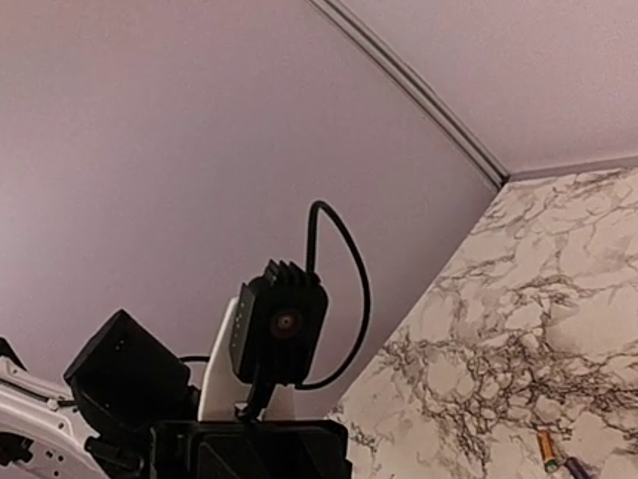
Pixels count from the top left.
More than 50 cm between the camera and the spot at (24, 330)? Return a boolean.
True
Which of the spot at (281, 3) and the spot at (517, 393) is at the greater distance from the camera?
The spot at (281, 3) sits farther back.
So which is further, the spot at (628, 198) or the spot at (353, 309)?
It would be the spot at (353, 309).
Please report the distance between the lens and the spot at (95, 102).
The depth is 74.8 cm.
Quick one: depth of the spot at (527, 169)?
About 83.7 cm from the camera.
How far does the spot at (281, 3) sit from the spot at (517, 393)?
Best guess: 72.3 cm.
